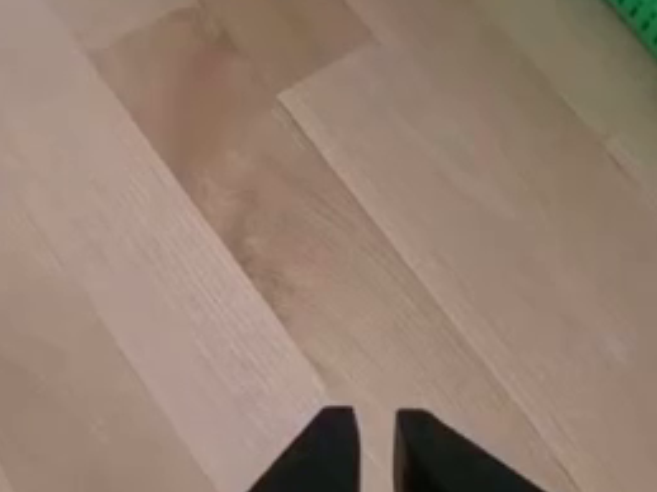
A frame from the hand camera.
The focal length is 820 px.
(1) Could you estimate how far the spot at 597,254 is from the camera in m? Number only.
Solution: 0.287
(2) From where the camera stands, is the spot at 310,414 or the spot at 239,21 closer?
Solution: spot at 310,414
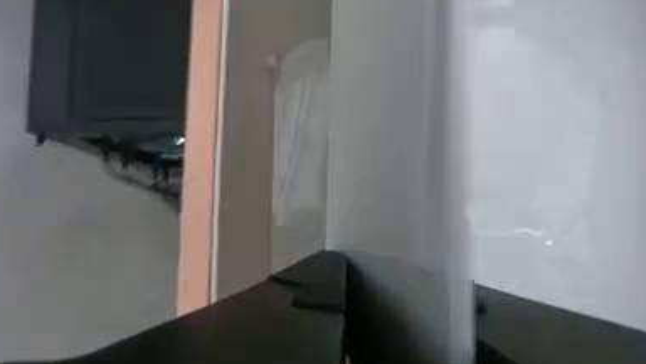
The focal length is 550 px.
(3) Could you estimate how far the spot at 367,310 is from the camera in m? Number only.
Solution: 0.088
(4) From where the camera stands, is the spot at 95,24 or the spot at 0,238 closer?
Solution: spot at 95,24
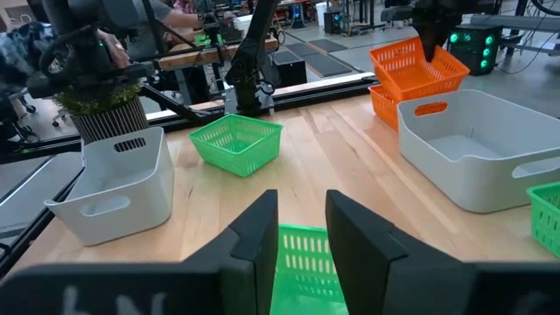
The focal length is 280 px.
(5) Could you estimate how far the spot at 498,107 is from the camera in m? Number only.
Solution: 0.420
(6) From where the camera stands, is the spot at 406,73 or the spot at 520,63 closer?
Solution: spot at 406,73
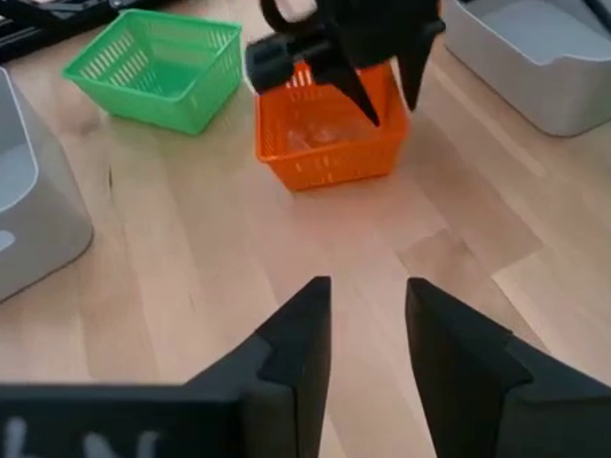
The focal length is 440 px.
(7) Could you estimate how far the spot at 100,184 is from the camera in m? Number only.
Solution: 0.411
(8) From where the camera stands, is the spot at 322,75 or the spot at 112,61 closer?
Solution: spot at 322,75
